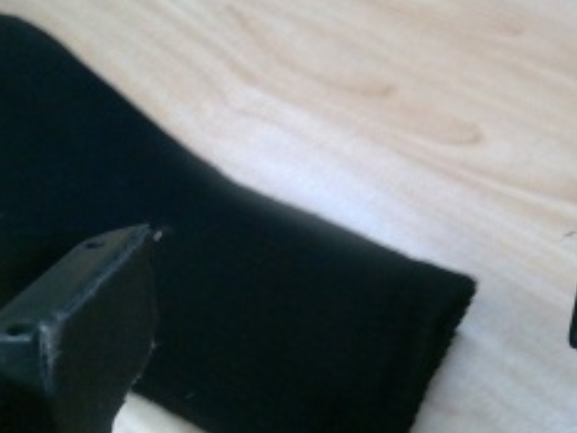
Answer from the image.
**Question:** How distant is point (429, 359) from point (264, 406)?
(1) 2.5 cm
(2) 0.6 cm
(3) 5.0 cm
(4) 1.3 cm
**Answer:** 3

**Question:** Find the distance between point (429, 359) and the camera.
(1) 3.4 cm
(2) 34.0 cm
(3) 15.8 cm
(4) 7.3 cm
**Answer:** 3

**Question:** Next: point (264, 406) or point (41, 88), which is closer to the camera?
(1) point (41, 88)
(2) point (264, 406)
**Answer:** 2

